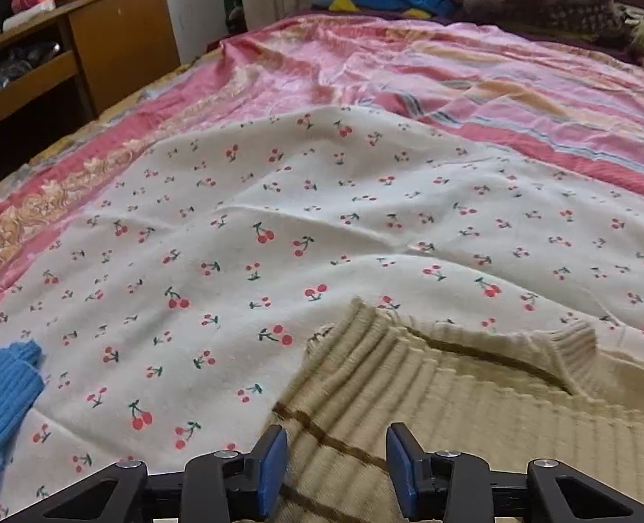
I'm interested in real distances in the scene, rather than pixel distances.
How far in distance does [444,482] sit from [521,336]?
0.159m

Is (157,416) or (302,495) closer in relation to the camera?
(302,495)

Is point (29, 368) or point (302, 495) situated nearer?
point (302, 495)

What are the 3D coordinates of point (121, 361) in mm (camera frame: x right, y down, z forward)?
(-126, 59, 255)

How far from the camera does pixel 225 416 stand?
0.223 metres

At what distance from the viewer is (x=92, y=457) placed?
20.8cm

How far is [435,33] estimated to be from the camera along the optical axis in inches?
31.97

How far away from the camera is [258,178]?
405 millimetres

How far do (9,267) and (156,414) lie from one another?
289mm

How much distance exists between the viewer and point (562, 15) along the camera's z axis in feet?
3.799

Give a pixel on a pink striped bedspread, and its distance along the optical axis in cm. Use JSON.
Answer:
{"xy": [545, 93], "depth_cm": 56.0}

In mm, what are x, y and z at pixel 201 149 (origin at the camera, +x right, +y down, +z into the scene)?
(-123, -118, 443)

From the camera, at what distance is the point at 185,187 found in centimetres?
41.2

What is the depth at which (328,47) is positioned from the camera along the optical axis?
2.588 feet

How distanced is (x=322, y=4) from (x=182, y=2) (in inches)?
27.99

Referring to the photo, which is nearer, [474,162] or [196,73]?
[474,162]

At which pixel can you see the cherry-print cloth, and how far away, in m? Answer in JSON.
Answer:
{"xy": [336, 225], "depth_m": 0.323}

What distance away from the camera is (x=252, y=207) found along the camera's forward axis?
13.24 inches

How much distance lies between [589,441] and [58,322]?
1.174ft
